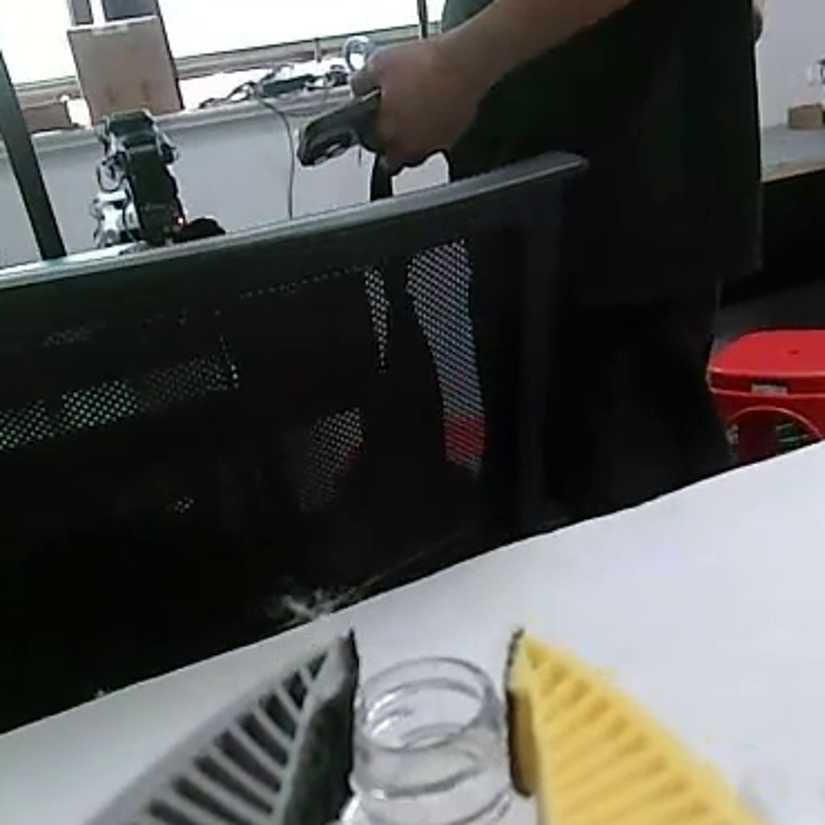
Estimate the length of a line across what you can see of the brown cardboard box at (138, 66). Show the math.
Real span ≈ 19.5 cm
Edge pixels: (79, 79), (171, 60)
Apparent span = sqrt((171 - 79)^2 + (79 - 60)^2) = 94 px
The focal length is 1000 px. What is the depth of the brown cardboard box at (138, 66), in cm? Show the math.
Distance = focal length * real span / apparent span = 1000 * 19.5 / 94 = 207.4 cm
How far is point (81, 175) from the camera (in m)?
2.178
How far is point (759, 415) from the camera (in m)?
1.916
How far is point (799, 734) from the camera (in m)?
0.379
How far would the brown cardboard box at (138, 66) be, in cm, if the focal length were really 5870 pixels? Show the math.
Distance = focal length * real span / apparent span = 5870 * 19.5 / 94 = 1217.7 cm
